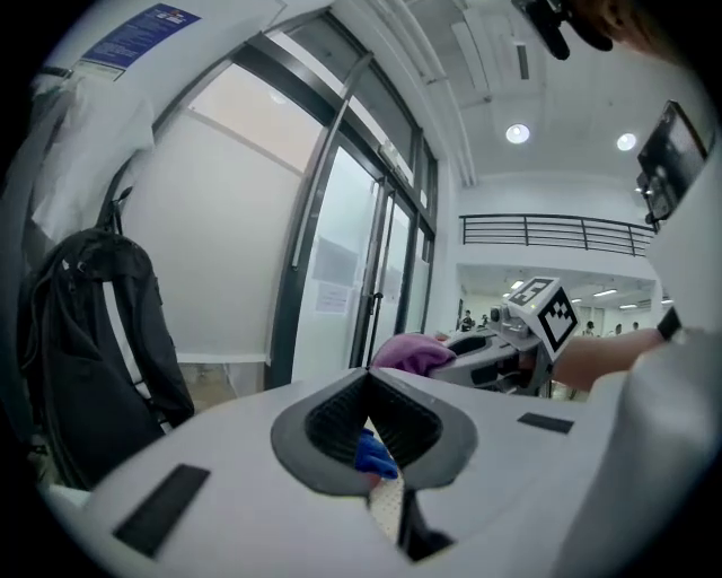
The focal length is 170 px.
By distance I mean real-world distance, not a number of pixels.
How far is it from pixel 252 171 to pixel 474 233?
457.6cm

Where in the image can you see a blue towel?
[373,454]

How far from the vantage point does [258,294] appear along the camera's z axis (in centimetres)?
87.1

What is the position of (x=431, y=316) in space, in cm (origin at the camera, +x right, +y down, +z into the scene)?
(123.2, 56.3, 292.4)

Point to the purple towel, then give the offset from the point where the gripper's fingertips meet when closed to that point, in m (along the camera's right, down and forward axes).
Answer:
[411,353], offset (0.040, 0.015, 0.051)

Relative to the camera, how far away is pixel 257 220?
32.46 inches

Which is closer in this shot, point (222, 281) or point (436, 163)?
point (222, 281)

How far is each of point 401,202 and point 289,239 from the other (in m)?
1.576

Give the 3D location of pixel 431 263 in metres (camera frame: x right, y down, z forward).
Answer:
(1.279, -0.411, 3.050)

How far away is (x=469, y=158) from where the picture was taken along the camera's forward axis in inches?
120.72

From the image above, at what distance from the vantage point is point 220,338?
28.30 inches

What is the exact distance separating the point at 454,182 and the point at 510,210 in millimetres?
1620

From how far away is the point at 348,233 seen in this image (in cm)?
134.8

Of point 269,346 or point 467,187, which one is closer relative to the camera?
point 269,346

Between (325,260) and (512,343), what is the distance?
3.817 feet

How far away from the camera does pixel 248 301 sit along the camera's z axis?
0.830 m

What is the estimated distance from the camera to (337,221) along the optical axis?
49.30 inches

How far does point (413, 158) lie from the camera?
2.334 metres

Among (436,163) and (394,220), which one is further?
(436,163)
